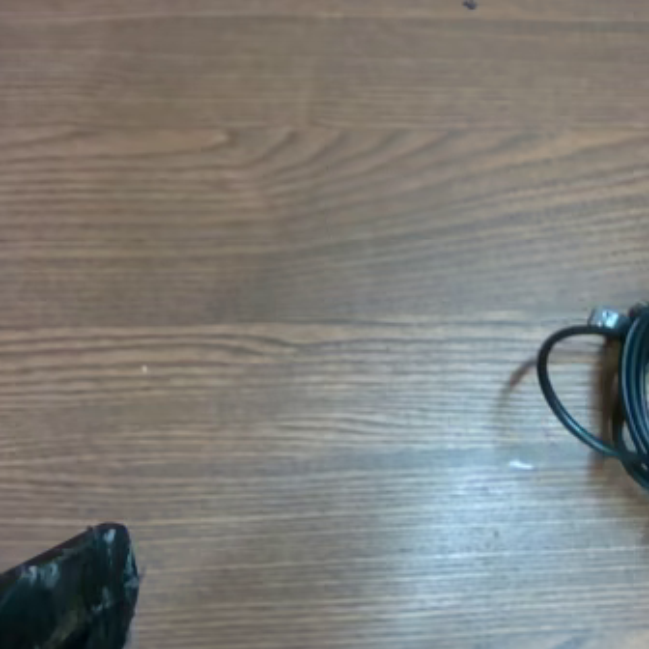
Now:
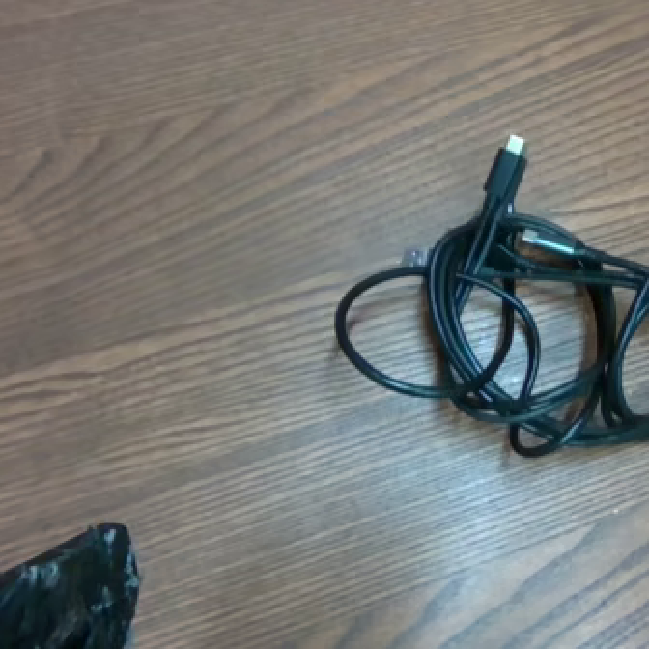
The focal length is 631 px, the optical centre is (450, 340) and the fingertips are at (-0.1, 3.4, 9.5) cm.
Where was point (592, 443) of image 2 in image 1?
out of view
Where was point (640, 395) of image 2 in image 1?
out of view
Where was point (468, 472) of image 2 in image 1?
[611, 536]
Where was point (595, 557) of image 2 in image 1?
out of view
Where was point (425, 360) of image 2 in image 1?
[592, 416]
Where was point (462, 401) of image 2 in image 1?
[634, 468]
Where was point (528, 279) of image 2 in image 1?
out of view
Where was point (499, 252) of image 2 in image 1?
out of view
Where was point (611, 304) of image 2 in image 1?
out of view
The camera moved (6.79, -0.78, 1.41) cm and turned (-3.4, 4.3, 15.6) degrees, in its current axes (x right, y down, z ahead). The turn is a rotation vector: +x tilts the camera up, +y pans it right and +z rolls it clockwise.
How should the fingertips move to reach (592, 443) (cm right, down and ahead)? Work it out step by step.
Same point in image 1: out of view, so can't triangulate
Estimated depth ≈ 28.9 cm
Right of the camera = (x − centre x) × depth ÷ focal length = (592 − 450) × 28.9 ÷ 631 = 6.5 cm
Down from the camera = (y − centre y) × depth ÷ focal length = (443 − 340) × 28.9 ÷ 631 = 4.7 cm
From the fingertips = (right, down, depth) − fingertips = (6.5, 4.7, 28.9) − (-0.1, 3.4, 9.5) = (6.6, 1.3, 19.4) cm
Is that point where the fingertips would close? no
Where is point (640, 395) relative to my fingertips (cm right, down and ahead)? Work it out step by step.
Same point in image 1: out of view, so can't triangulate
Estimated depth ≈ 32.5 cm
Right of the camera = (x − centre x) × depth ÷ focal length = (640 − 450) × 32.5 ÷ 631 = 9.8 cm
Down from the camera = (y − centre y) × depth ÷ focal length = (395 − 340) × 32.5 ÷ 631 = 2.8 cm
From the fingertips = (right, down, depth) − fingertips = (9.8, 2.8, 32.5) − (-0.1, 3.4, 9.5) = (9.9, -0.6, 23.0) cm
Is that point where the fingertips would close? no
